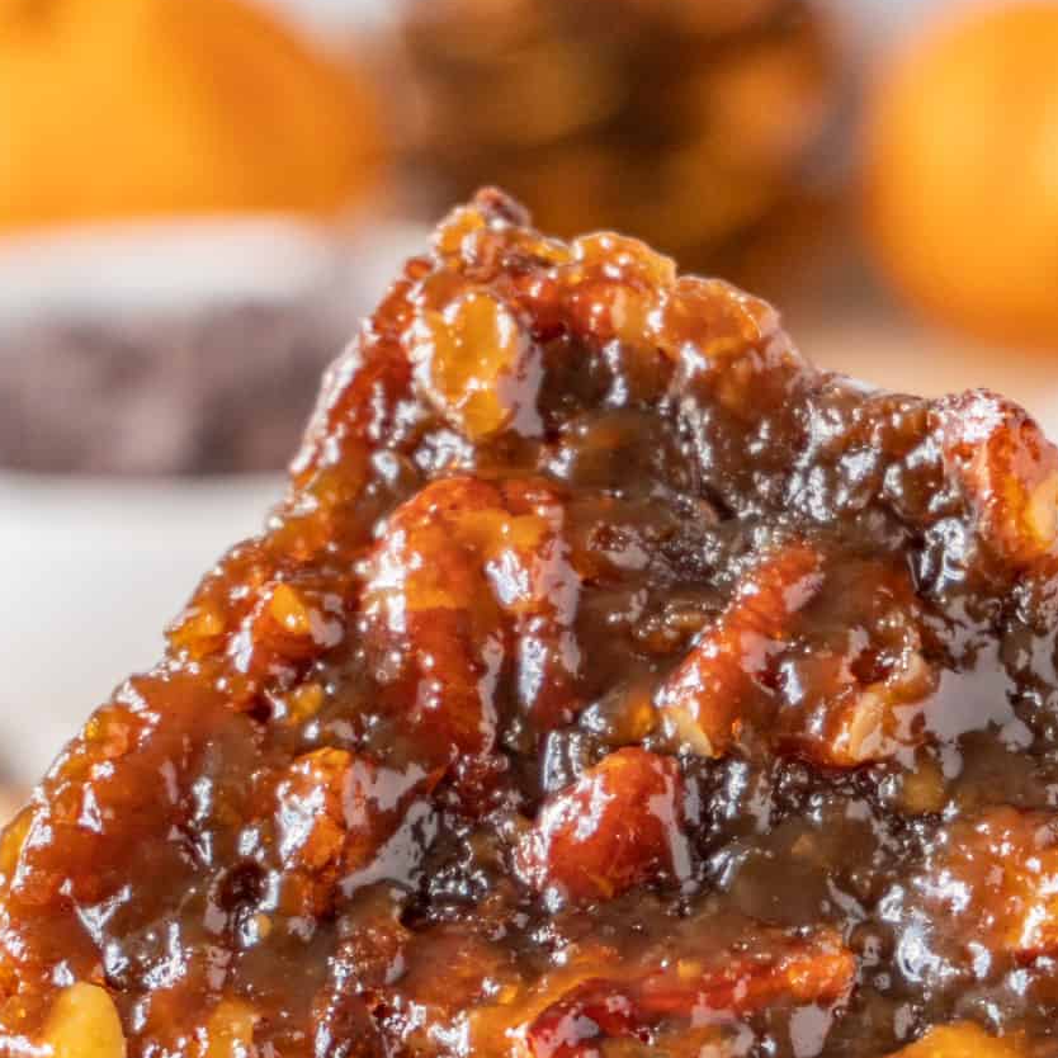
the pine cone @ 617,67 depth estimate = 52.8 centimeters
